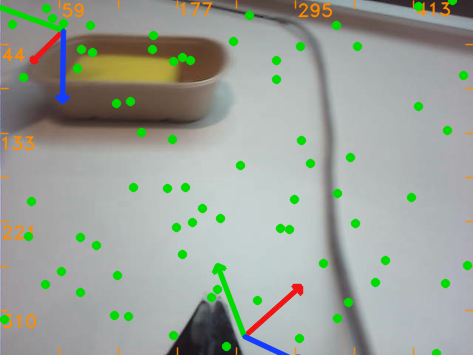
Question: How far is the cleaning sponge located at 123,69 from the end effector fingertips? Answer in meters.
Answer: 0.317

